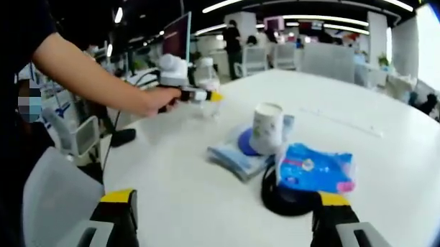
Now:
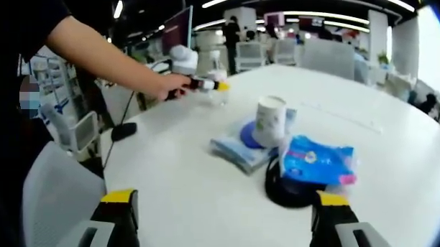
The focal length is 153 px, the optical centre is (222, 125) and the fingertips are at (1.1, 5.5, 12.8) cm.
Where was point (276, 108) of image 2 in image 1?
[272, 115]
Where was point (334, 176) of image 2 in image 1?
[332, 183]
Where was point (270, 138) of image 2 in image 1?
[267, 146]
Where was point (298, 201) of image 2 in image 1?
[294, 209]
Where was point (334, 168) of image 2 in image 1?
[332, 175]
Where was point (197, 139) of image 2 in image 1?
[194, 147]
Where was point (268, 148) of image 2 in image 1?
[265, 156]
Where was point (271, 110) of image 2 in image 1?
[267, 117]
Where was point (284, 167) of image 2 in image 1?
[280, 176]
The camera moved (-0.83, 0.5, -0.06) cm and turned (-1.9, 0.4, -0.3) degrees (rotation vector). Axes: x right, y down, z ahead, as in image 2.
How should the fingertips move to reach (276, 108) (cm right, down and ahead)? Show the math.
In image 1: (272, 115)
Lens distortion: small
Corrected for the turn = (272, 115) rotated by (1.9, -0.4, 0.3) degrees = (271, 110)
Parallax in x = 271 - 276 = -5 px, too small to triangulate
Estimated depth ≈ 24.8 cm
Right of the camera ≈ 9.1 cm
Down from the camera ≈ -3.0 cm
Offset = (right, down, depth) - fingertips = (9.1, -3.0, 24.8) - (1.1, 5.5, 12.8) = (8.0, -8.5, 12.0) cm
Between the fingers? no
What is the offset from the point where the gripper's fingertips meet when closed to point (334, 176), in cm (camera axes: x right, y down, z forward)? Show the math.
In image 1: (332, 183)
Lens distortion: too large to triangulate
Estimated depth ≈ 17.3 cm
Right of the camera ≈ 16.7 cm
Down from the camera ≈ 7.5 cm
Offset = (right, down, depth) - fingertips = (16.7, 7.5, 17.3) - (1.1, 5.5, 12.8) = (15.6, 2.0, 4.5) cm
Between the fingers? no
